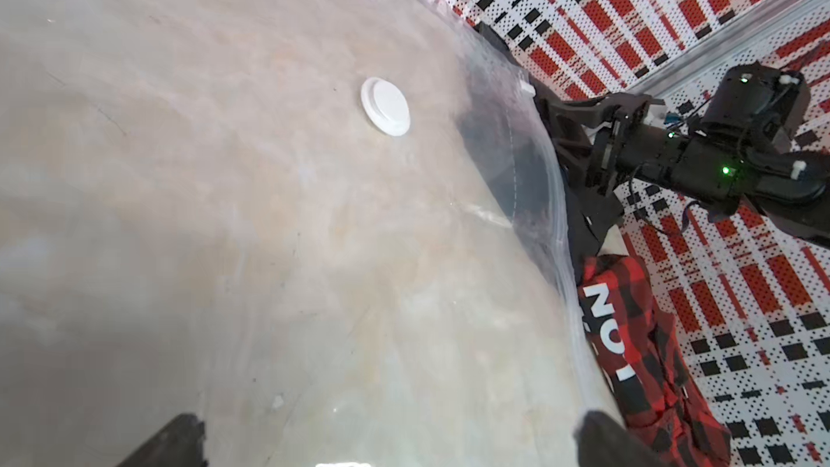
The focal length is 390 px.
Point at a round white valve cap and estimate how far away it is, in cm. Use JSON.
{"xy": [384, 102], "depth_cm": 35.7}
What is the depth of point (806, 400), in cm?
51.6
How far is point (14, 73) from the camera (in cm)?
17.8
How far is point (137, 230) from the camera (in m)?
0.184
